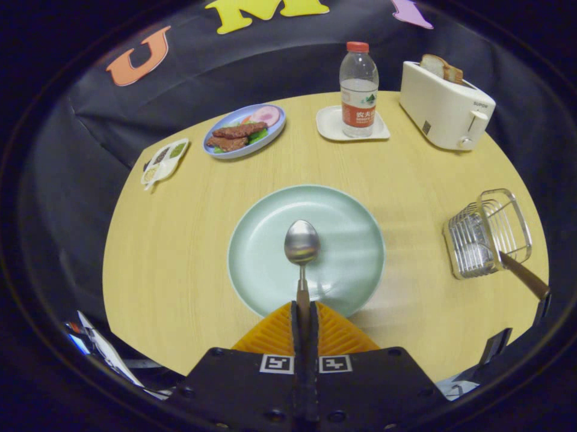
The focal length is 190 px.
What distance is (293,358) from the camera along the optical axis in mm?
59

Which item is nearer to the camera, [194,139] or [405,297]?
[405,297]

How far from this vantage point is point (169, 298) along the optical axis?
279 millimetres

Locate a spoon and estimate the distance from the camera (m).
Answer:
[302,243], 0.184 m

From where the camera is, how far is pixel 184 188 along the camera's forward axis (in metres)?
0.394

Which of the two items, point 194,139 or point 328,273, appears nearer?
point 328,273

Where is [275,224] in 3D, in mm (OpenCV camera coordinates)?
(-19, 14, 281)

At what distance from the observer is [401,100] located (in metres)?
0.323

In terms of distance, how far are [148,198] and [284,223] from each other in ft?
1.371

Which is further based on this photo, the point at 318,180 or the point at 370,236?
the point at 318,180

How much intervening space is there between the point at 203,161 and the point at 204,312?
1.208 ft

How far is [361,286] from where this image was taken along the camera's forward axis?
0.690ft

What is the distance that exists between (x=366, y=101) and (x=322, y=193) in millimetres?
188

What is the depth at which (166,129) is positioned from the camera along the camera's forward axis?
2.004 ft

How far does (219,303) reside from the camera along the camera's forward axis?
255 mm

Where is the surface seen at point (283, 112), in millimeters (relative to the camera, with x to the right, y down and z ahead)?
(-19, -272, 383)

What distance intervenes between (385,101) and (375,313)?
54.2cm

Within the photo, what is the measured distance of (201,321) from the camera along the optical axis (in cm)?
24.6
